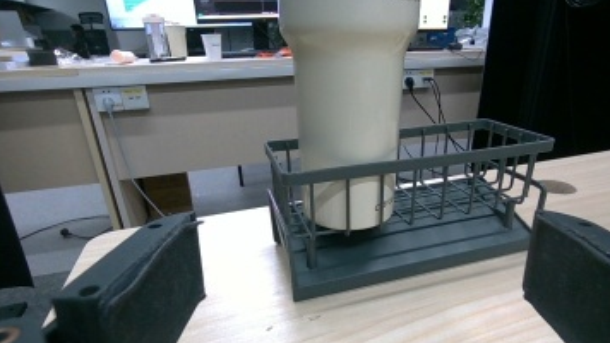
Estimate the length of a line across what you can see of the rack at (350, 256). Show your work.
True size ≈ 13.8 cm
Edge pixels: (406, 128), (421, 272)
Size in the image = √((421 - 406)² + (272 - 128)²) = 145 px
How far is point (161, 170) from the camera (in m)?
1.481
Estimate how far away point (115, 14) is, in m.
3.649
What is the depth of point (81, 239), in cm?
169.5
